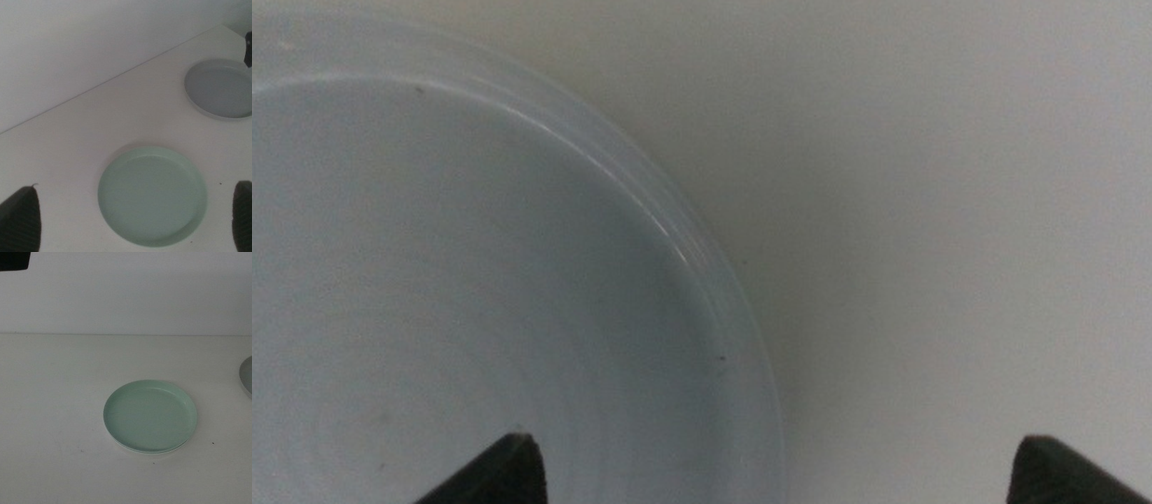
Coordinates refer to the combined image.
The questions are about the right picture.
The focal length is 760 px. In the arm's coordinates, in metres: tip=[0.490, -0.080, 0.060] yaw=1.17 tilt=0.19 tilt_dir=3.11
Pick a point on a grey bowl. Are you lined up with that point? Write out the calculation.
Grey bowl: at (419, 329)
Spot straight below the gripper: (779, 388)
Offset right in the picture ≈ -0.084 m
Offset up in the picture ≈ 0.011 m
Picture right, in the arm's axes = (cos(yaw), sin(yaw)) = (cos(1.17), sin(1.17)) = (0.390, 0.921)
Picture up, in the arm's axes = (-sin(yaw), cos(yaw)) = (-0.921, 0.390)
Move = offset right × picture right + offset up × picture up = -0.084 × (0.390, 0.921) + 0.011 × (-0.921, 0.390) = (-0.043, -0.073) m
Goal = tip + move = (0.490, -0.080) + (-0.043, -0.073) = (0.447, -0.153) m
Length of the move = √((-0.043)² + (-0.073)²) = 0.085 m
Lined up (within 0.02 m)? 0.085 ≥ 0.02, so no
